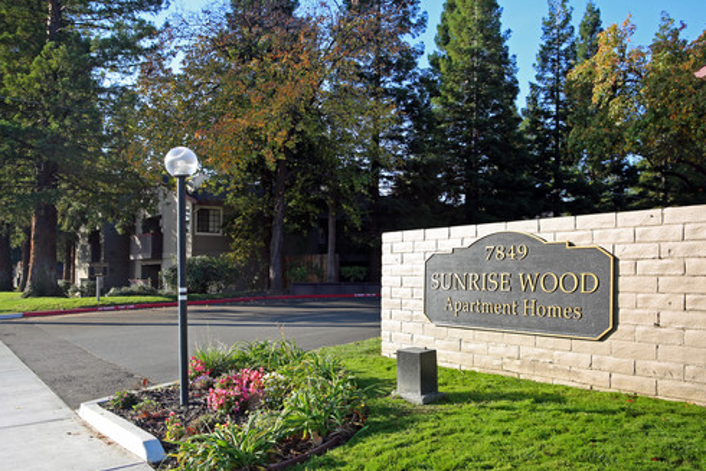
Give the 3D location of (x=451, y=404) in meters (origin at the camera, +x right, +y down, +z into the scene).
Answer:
(0.99, 1.70, 6.24)

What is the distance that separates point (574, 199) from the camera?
34.1 m

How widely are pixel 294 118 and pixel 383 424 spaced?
19.6 meters

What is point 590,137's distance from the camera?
24.3 m

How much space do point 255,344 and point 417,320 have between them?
7.55 ft

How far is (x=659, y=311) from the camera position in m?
5.94

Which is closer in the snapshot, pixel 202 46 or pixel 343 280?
pixel 202 46

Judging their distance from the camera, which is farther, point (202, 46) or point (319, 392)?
point (202, 46)

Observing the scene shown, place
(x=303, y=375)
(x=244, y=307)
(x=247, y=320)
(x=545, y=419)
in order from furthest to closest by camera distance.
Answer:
(x=244, y=307)
(x=247, y=320)
(x=303, y=375)
(x=545, y=419)

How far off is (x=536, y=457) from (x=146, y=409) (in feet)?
13.3

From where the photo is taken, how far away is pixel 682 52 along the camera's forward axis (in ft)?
71.9

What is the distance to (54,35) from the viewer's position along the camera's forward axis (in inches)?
946

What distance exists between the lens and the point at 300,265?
29745 mm

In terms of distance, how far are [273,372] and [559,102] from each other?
3346cm

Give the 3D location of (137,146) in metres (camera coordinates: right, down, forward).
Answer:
(-8.49, -3.52, 23.35)

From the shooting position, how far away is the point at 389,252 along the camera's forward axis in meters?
8.97

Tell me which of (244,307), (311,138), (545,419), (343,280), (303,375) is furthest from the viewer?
(343,280)

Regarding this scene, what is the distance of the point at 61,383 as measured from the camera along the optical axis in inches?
338

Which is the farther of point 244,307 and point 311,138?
point 311,138

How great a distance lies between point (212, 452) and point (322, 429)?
103cm

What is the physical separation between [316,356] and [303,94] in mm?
16990

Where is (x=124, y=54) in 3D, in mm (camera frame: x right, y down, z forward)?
(-9123, -7249, 23528)

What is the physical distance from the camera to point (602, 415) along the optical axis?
17.9ft
